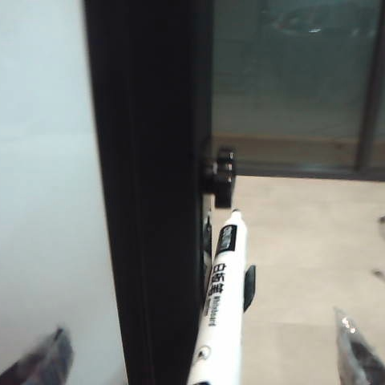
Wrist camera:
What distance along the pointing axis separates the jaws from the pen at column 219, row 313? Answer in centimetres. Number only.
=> 2.5
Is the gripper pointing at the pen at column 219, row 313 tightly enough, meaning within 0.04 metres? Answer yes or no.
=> yes
